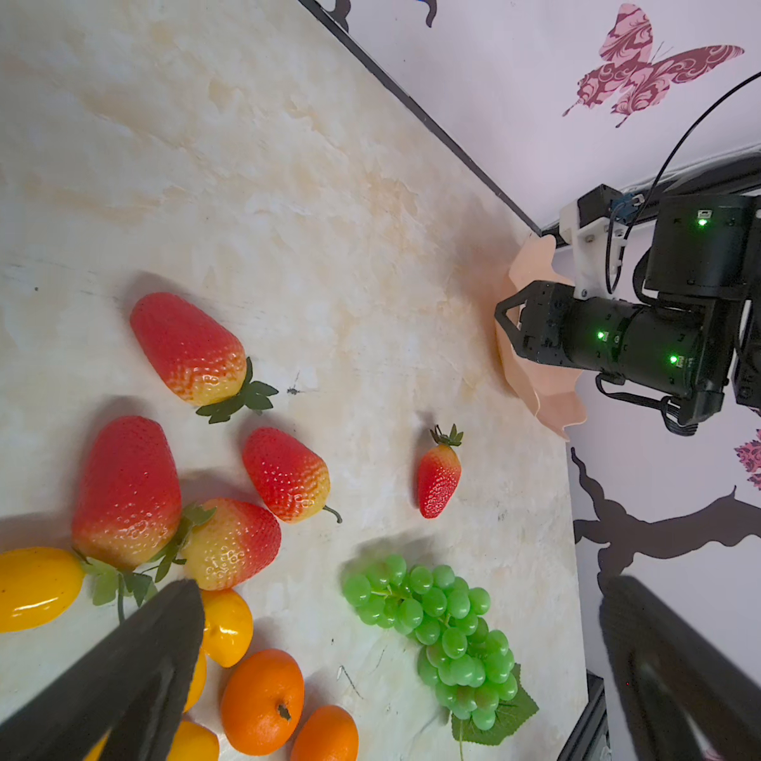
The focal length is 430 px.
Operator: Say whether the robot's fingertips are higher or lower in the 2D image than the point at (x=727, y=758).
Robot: Higher
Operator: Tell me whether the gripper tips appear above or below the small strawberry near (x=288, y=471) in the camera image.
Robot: Below
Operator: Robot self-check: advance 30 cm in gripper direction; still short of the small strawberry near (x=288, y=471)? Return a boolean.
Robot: False
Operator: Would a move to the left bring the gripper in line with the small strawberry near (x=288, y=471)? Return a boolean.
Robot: True
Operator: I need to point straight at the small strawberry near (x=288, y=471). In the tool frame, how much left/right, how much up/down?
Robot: Left 6.1 cm, then down 7.1 cm
